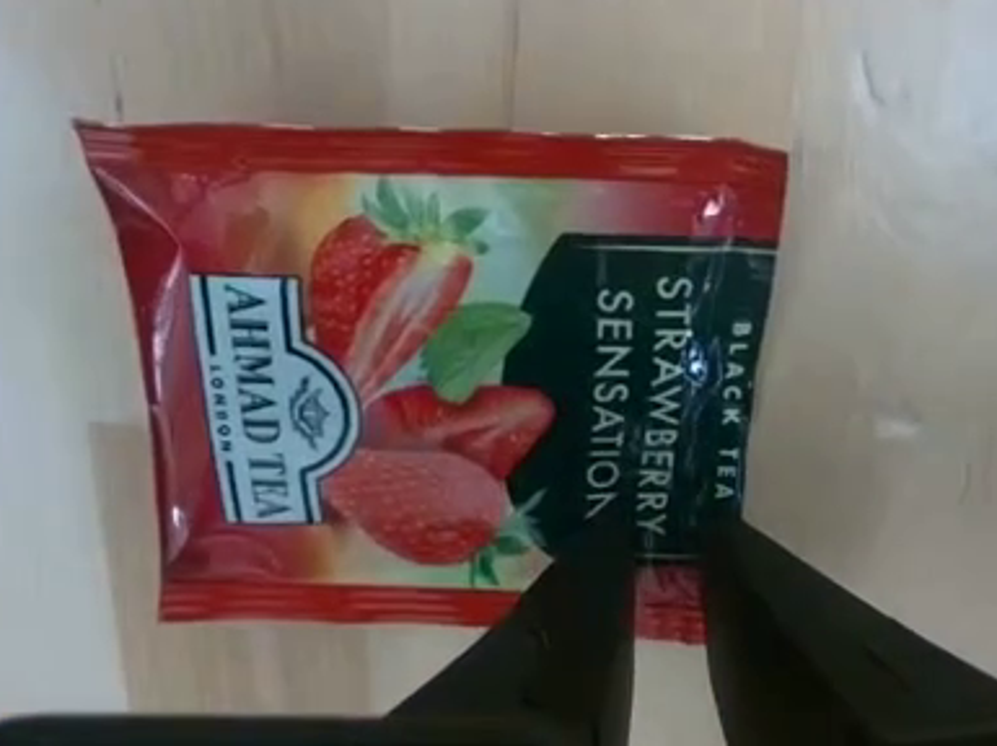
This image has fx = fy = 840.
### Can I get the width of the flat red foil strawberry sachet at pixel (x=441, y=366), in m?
~0.065m

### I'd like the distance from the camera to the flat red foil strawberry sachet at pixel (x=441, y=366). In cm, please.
~8.9cm

